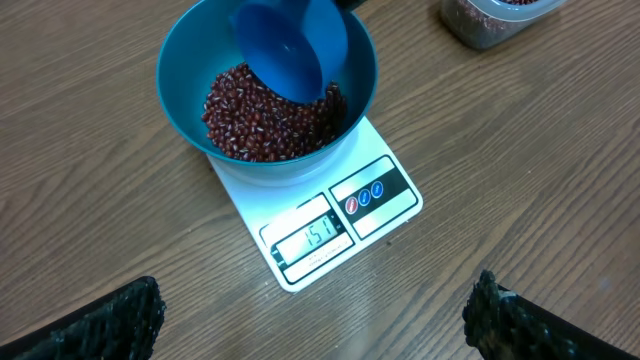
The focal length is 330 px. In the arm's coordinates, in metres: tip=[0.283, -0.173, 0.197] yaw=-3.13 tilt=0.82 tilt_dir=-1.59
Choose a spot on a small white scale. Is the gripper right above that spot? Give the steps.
Small white scale: pixel (316, 215)
Where the gripper would land: (312, 301)
Error right in the image ≈ 0.002 m
Error up in the image ≈ 0.073 m
Image right, in the arm's axes = (cos(yaw), sin(yaw)) = (cos(-3.13), sin(-3.13)) = (-1.000, -0.012)
Image up, in the arm's axes = (-sin(yaw), cos(yaw)) = (0.012, -1.000)
Move = error right · image right + error up · image up = 0.002 · (-1.000, -0.012) + 0.073 · (0.012, -1.000) = (-0.001, -0.073) m
New position = tip + move = (0.283, -0.173) + (-0.001, -0.073) = (0.282, -0.246) m
Distance to move = √((-0.001)² + (-0.073)²) = 0.073 m
Lined up (within 0.02 m)? 0.073 ≥ 0.02, so no
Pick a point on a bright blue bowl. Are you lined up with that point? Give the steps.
Bright blue bowl: pixel (198, 51)
Where the gripper would land: (312, 301)
Error right in the image ≈ -0.103 m
Error up in the image ≈ 0.201 m
Image right, in the arm's axes = (cos(yaw), sin(yaw)) = (cos(-3.13), sin(-3.13)) = (-1.000, -0.012)
Image up, in the arm's axes = (-sin(yaw), cos(yaw)) = (0.012, -1.000)
Move = error right · image right + error up · image up = -0.103 · (-1.000, -0.012) + 0.201 · (0.012, -1.000) = (0.105, -0.200) m
New position = tip + move = (0.283, -0.173) + (0.105, -0.200) = (0.388, -0.373) m
Distance to move = √(0.105² + (-0.200)²) = 0.226 m
Lined up (within 0.02 m)? 0.226 ≥ 0.02, so no
